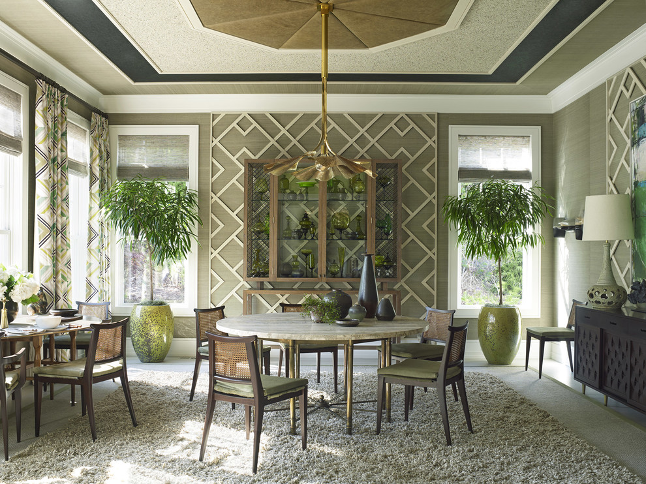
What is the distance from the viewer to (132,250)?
618 centimetres

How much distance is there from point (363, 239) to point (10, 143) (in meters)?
3.45

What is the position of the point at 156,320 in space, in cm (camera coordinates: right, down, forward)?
(-180, 85, 553)

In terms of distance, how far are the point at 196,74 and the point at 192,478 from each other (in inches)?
164

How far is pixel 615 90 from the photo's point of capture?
15.5 ft

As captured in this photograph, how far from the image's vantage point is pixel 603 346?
12.9ft

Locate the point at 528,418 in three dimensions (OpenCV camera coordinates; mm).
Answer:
(1475, 1269, 3686)

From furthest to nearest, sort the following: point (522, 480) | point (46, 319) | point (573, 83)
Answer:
point (573, 83)
point (46, 319)
point (522, 480)

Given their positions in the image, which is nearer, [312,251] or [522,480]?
[522,480]

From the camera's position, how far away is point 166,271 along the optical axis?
6172 mm

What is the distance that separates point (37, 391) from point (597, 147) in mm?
5207

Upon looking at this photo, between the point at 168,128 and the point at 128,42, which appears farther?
the point at 168,128

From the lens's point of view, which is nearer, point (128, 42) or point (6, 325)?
point (6, 325)

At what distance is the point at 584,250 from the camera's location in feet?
17.0

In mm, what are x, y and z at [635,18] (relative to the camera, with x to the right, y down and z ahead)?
(2427, -1734, 3979)

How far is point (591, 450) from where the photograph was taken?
308cm

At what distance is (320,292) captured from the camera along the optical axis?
5715mm

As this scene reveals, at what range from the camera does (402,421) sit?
3.61 m

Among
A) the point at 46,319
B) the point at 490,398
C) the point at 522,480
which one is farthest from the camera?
the point at 490,398

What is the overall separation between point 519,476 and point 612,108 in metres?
3.57

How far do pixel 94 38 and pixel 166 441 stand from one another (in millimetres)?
3415

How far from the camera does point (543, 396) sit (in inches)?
170

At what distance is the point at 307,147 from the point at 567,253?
3.15m
